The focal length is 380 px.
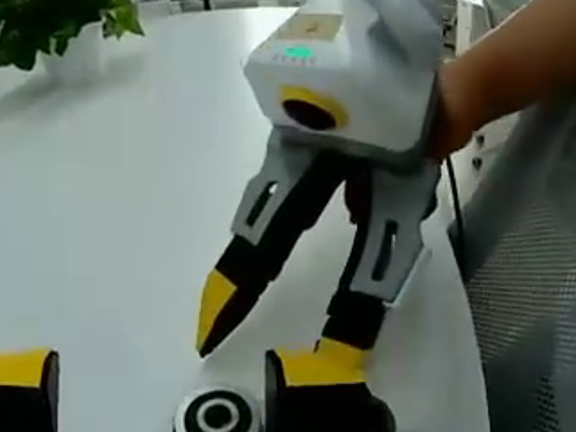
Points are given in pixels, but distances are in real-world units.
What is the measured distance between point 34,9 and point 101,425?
71.2 cm

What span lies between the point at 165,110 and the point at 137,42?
692 millimetres

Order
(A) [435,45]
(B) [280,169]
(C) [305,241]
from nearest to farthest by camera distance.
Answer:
(A) [435,45] < (B) [280,169] < (C) [305,241]

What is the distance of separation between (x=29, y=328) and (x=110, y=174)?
0.207 metres

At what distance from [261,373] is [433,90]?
0.167 m

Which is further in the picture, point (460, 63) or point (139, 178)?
point (139, 178)

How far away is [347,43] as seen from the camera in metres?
0.119

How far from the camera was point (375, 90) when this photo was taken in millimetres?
124

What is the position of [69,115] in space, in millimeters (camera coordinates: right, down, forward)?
(-345, -161, 519)

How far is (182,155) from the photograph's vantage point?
0.407 m

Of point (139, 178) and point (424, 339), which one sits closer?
point (424, 339)

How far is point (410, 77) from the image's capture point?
133 mm

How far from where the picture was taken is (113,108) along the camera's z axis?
532mm

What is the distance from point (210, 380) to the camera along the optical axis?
0.639 ft

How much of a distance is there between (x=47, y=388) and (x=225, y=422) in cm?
10.1

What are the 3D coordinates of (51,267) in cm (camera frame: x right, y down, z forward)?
(-17.9, 4.4, 25.0)

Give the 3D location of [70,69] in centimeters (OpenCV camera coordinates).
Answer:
(-42.6, -29.9, 63.1)

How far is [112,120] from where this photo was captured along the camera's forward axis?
490mm

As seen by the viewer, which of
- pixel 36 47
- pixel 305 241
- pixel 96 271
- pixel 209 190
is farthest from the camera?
pixel 36 47

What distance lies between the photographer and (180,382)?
0.192 metres

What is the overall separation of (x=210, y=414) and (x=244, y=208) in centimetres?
10.7

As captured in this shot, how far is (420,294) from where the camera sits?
0.834 ft

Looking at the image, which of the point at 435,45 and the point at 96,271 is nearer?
the point at 435,45
